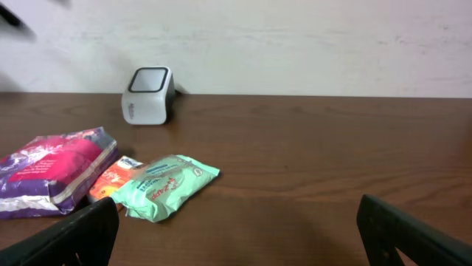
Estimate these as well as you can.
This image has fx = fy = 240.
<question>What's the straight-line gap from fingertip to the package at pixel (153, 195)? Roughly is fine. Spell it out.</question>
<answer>twenty-one centimetres</answer>
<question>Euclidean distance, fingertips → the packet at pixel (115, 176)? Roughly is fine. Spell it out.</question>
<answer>twenty-seven centimetres</answer>
